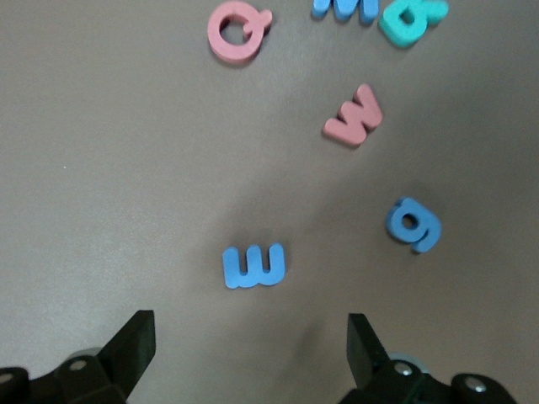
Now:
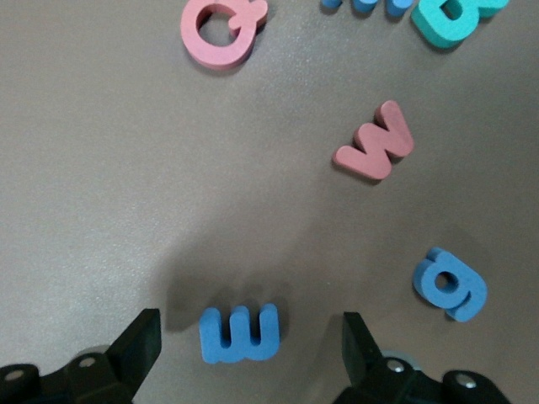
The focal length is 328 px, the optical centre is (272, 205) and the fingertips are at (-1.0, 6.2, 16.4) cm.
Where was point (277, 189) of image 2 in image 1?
[280, 154]
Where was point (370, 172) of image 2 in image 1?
[350, 138]
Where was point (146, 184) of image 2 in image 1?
[179, 151]
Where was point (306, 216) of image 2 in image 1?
[303, 174]
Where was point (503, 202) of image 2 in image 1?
[452, 160]
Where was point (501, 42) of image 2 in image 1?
[445, 42]
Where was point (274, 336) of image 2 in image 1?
[281, 266]
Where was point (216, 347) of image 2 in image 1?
[236, 275]
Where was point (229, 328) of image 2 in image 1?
[245, 261]
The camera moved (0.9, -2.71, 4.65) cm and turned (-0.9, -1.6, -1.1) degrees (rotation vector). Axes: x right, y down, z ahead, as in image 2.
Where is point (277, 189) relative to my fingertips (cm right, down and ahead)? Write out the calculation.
Same point in image 1: (280, 154)
Lens distortion: small
Corrected for the turn = (280, 154) rotated by (0.9, 1.6, 1.1) degrees = (290, 149)
Shift in y = 149 - 189 = -40 px
Pixels from centre = 149 - 205 = -56 px
Depth = (focal length · move down - pixels from centre · move ahead) / shift = (328 · (-2.71) - (-56) · 4.65) / (-40) = (-888.88 - (-260.4)) / (-40) = -628.48 / (-40) = 15.7 cm
Right of the camera = (x - centre x) · depth / focal length = (277 - 272) · 15.7 / 328 = 0.2 cm
Down from the camera = (y - centre y) · depth / focal length = (189 - 205) · 15.7 / 328 = -0.8 cm
Offset = (right, down, depth) - fingertips = (0.2, -0.8, 15.7) - (-1.0, 6.2, 16.4) = (1.2, -7.0, -0.7) cm
Is that point where the fingertips would close? no
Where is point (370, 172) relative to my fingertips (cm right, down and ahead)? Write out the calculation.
Same point in image 1: (350, 138)
Lens distortion: small
Corrected for the turn = (350, 138) rotated by (0.9, 1.6, 1.1) degrees = (361, 134)
Shift in y = 134 - 172 = -38 px
Pixels from centre = 134 - 205 = -71 px
Depth = (focal length · move down - pixels from centre · move ahead) / shift = (328 · (-2.71) - (-71) · 4.65) / (-38) = (-888.88 - (-330.15)) / (-38) = -558.73 / (-38) = 14.7 cm
Right of the camera = (x - centre x) · depth / focal length = (370 - 272) · 14.7 / 328 = 4.4 cm
Down from the camera = (y - centre y) · depth / focal length = (172 - 205) · 14.7 / 328 = -1.5 cm
Offset = (right, down, depth) - fingertips = (4.4, -1.5, 14.7) - (-1.0, 6.2, 16.4) = (5.4, -7.7, -1.7) cm
Is that point where the fingertips would close? no
